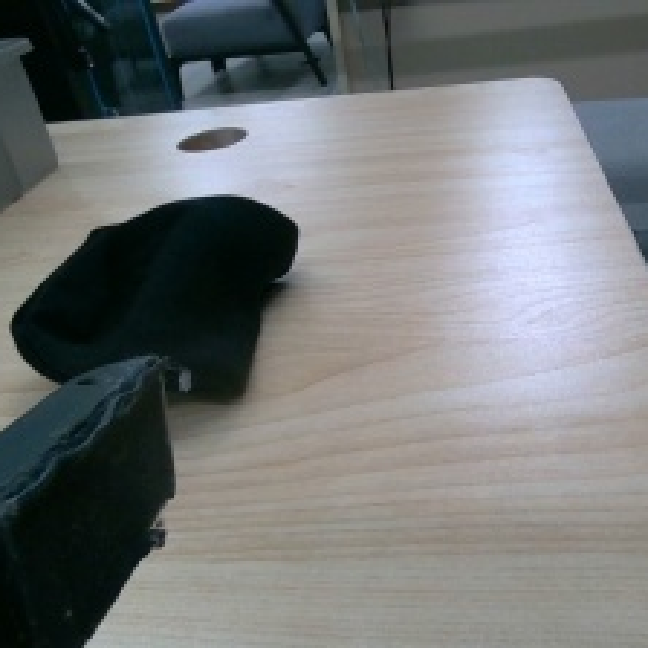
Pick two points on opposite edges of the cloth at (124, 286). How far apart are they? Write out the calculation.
Actual span ~ 7.6 cm
Opposite edges: (47, 278), (268, 303)
Span in pixels = sqrt((268 - 47)**2 + (303 - 278)**2) = 222 px
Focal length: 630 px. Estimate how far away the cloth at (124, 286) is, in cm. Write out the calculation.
Depth = focal length * actual span / span in pixels = 630 * 7.6 / 222 = 21.6 cm
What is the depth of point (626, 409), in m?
0.18
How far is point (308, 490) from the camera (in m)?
0.17
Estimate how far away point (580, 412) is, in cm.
18.6
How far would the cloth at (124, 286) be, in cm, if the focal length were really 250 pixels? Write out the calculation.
Depth = focal length * actual span / span in pixels = 250 * 7.6 / 222 = 8.6 cm
